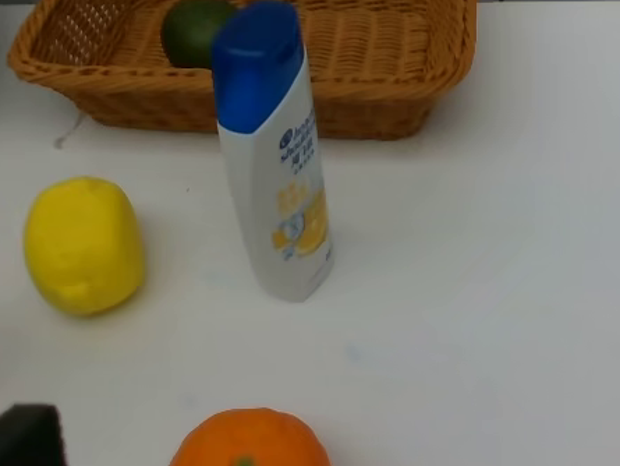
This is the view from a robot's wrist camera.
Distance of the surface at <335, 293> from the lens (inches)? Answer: Around 18.7 in.
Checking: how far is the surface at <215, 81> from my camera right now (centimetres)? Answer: Roughly 37.1 cm from the viewpoint.
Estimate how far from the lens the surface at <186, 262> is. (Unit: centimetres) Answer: Looks like 50.3 cm.
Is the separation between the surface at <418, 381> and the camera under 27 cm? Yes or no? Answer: no
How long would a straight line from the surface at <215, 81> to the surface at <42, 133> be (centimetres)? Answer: Roughly 26.8 cm in a straight line.
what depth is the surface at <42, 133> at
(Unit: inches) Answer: 23.5 in, roughly.
